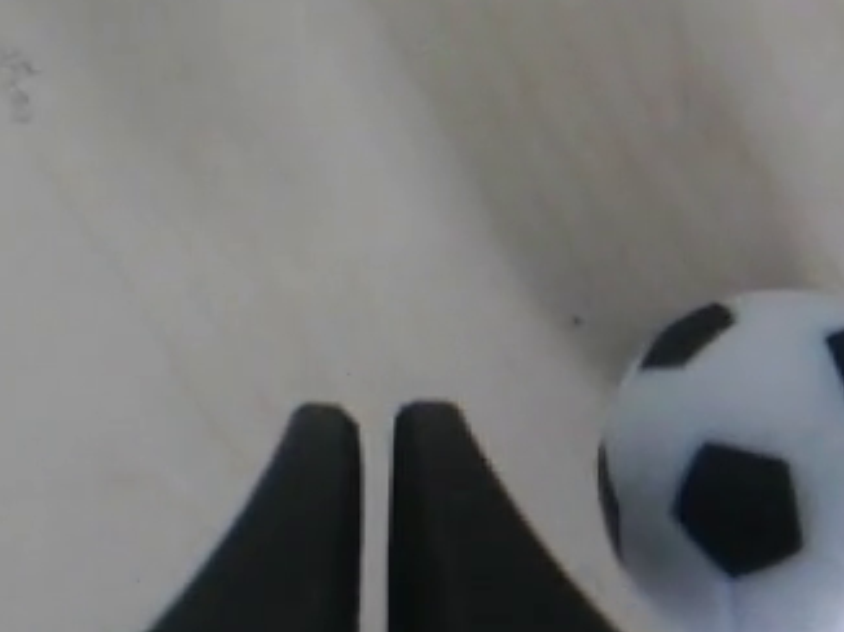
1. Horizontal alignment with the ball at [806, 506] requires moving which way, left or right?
right
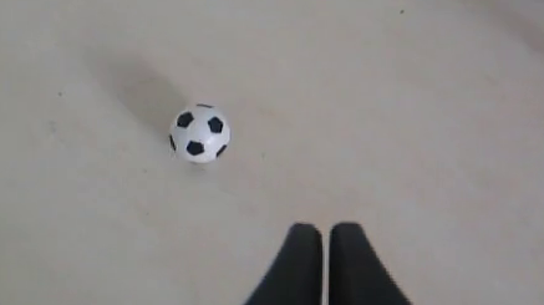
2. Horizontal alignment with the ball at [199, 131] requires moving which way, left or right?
left
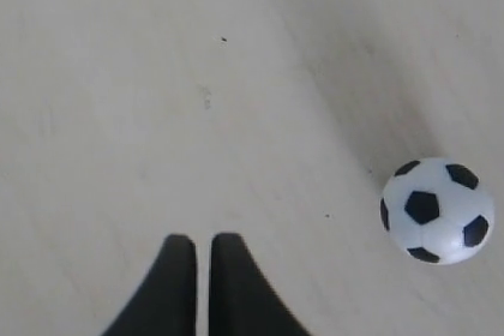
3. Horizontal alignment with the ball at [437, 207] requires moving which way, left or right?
right
